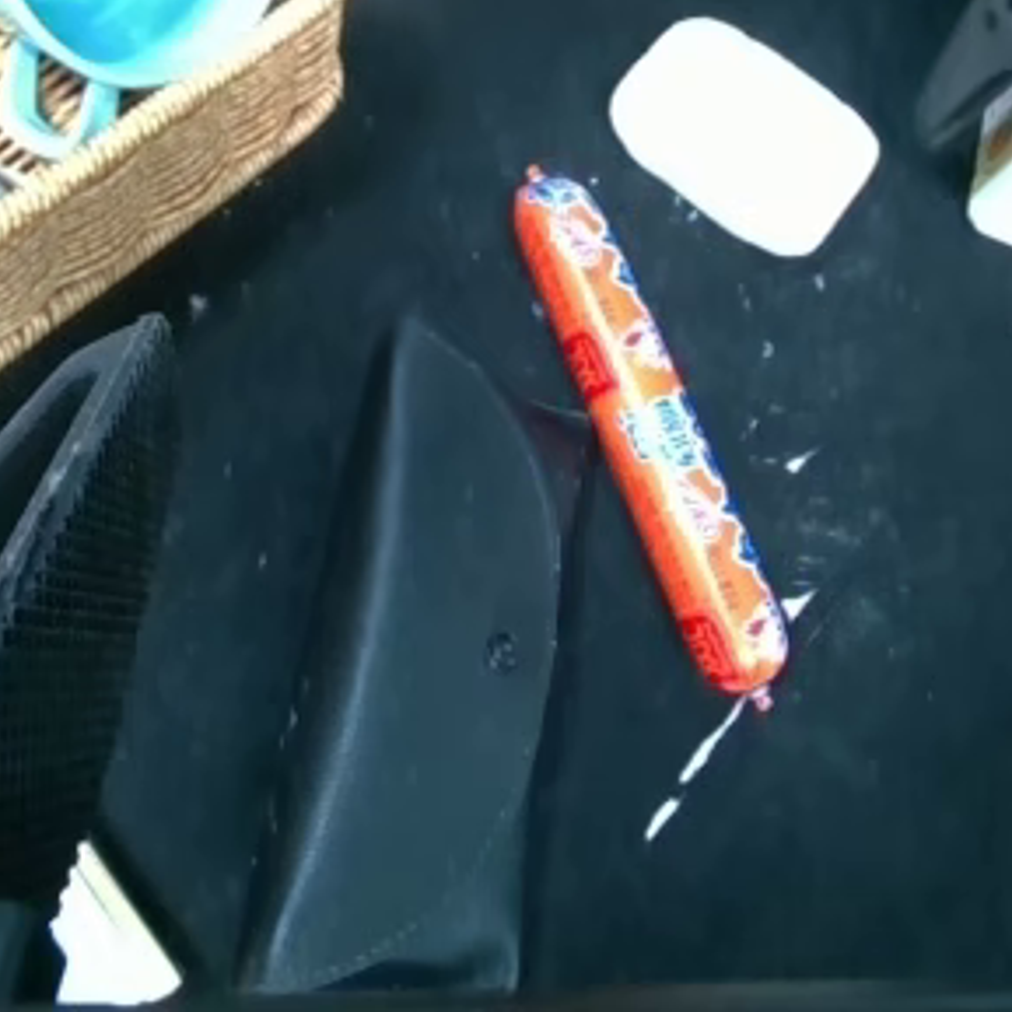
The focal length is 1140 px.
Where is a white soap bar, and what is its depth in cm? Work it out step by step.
Pixel: (733, 124)
Edges: (642, 59), (843, 210)
Size in the image = √((843 - 642)² + (210 - 59)²) = 251 px
Actual size ≈ 8.7 cm
Depth = focal length · actual size / size in the image = 1140 · 8.7 / 251 = 39.5 cm
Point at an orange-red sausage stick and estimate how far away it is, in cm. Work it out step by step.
Pixel: (726, 611)
Edges: (606, 457), (696, 419)
Size in the image = √((696 - 606)² + (457 - 419)²) = 98 px
Actual size ≈ 2.8 cm
Depth = focal length · actual size / size in the image = 1140 · 2.8 / 98 = 32.6 cm
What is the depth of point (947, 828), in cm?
32.4
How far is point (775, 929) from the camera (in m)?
0.30
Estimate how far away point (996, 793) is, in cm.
33.1
